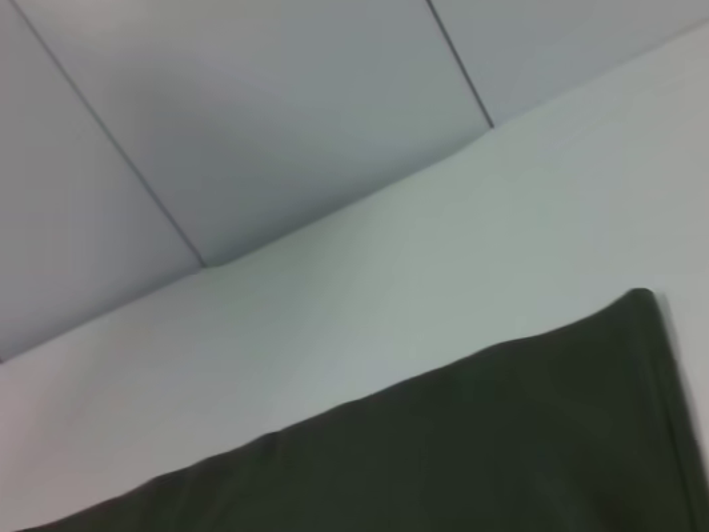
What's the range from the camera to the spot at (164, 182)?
937 millimetres
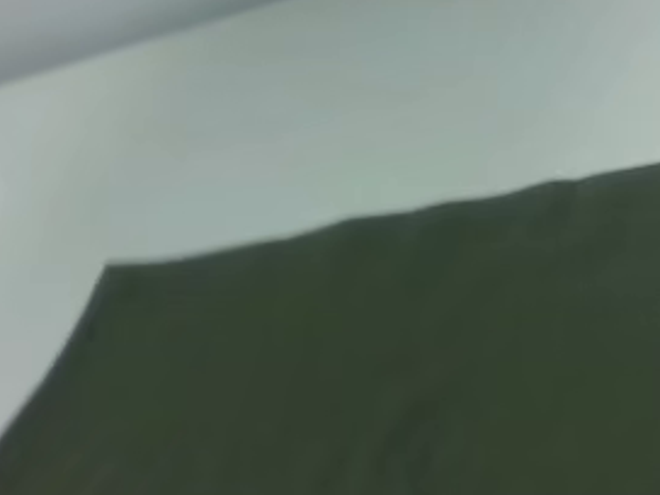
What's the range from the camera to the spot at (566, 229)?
581 millimetres
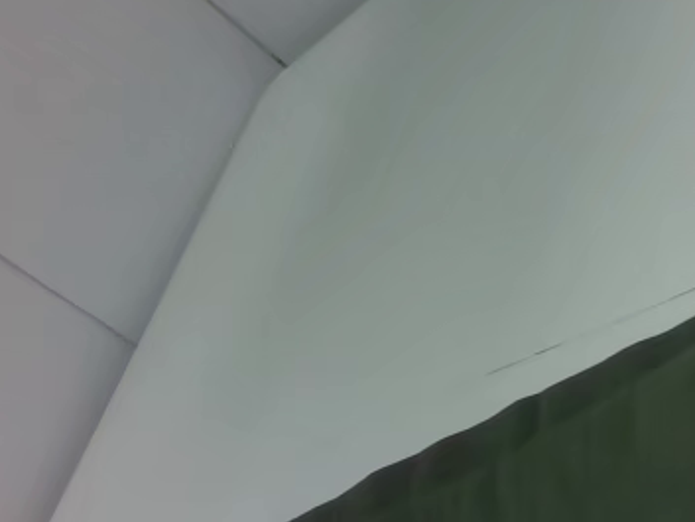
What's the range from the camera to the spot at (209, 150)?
1257 millimetres
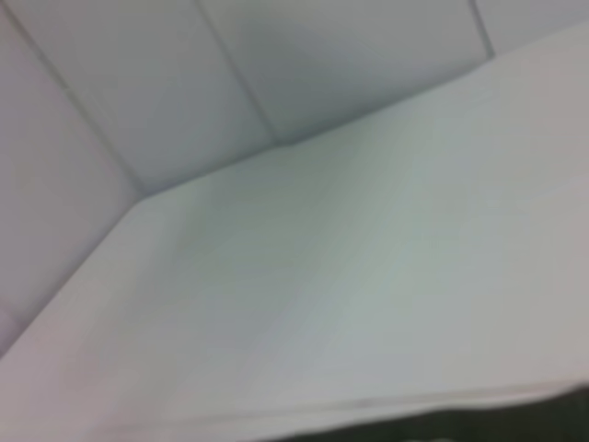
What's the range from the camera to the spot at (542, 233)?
479 millimetres
